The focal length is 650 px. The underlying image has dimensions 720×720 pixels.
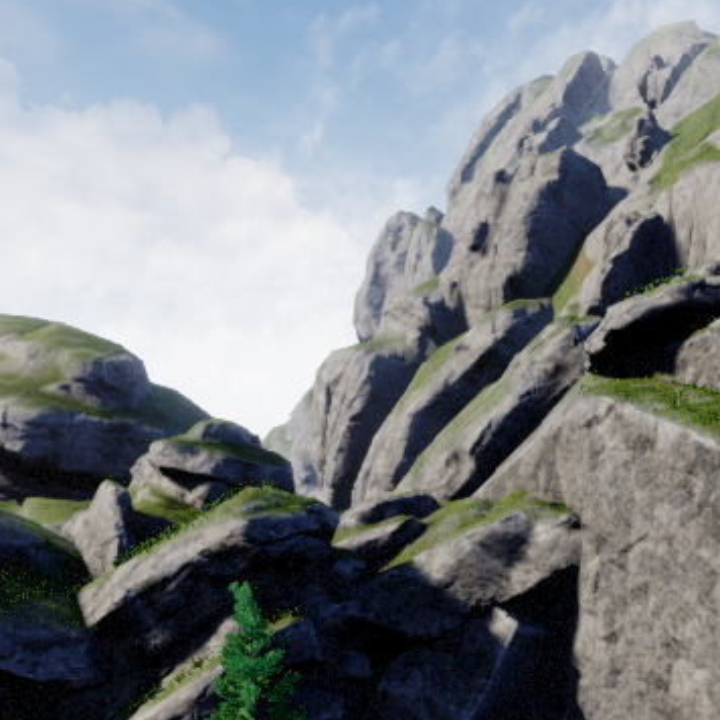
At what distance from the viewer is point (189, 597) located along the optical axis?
29.8 metres

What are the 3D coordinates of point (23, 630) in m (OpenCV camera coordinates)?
(-14.55, 11.99, 29.82)

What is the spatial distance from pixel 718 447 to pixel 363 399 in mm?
49402

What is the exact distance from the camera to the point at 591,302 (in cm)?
5222

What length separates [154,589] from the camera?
97.7ft

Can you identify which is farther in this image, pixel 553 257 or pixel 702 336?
pixel 553 257

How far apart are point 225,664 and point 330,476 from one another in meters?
48.3

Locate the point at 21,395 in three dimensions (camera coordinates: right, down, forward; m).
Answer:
(-27.04, 3.16, 56.31)

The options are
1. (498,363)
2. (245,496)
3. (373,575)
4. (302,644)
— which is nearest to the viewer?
(302,644)

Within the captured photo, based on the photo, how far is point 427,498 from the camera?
39615 mm

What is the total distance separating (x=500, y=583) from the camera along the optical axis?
31722 mm

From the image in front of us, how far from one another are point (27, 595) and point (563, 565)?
2536 centimetres

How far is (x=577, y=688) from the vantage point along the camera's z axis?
99.8ft

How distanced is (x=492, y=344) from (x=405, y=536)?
107 feet

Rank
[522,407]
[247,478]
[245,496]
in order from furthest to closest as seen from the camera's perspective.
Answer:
[522,407]
[247,478]
[245,496]

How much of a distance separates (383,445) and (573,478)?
35171 mm

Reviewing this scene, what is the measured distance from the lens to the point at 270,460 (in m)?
42.7

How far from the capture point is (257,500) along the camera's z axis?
30.6 m

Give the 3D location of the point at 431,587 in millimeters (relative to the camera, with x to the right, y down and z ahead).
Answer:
(3782, 11676, 32143)

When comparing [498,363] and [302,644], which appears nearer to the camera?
[302,644]

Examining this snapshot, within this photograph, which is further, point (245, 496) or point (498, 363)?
point (498, 363)

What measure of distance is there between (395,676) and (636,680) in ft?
39.8

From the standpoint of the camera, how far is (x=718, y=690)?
22125 mm
